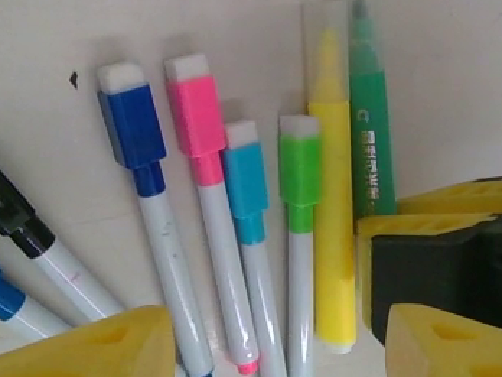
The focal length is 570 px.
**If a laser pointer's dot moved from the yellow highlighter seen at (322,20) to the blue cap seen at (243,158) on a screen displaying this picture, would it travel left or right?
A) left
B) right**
A

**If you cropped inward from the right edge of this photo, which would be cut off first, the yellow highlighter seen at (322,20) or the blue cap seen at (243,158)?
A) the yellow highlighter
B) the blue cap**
A

